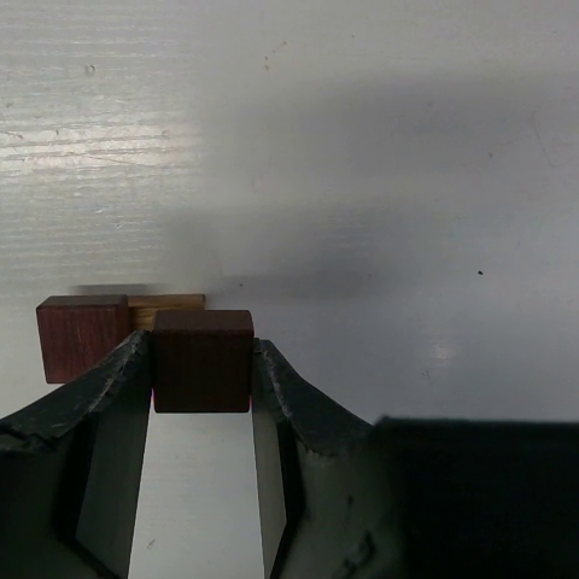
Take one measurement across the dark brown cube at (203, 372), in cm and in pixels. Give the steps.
True size: about 3.1 cm
Endpoints: (203, 310), (203, 411)
Size in pixels = 411 - 310 = 101 px
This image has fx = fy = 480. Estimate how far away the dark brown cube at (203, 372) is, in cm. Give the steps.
Depth = focal length * true size / size in pixels = 480 * 3.1 / 101 = 14.7 cm
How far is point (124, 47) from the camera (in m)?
0.166
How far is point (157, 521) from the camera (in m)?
0.224
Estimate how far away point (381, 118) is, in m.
0.172
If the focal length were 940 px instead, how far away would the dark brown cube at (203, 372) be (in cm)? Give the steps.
Depth = focal length * true size / size in pixels = 940 * 3.1 / 101 = 28.9 cm
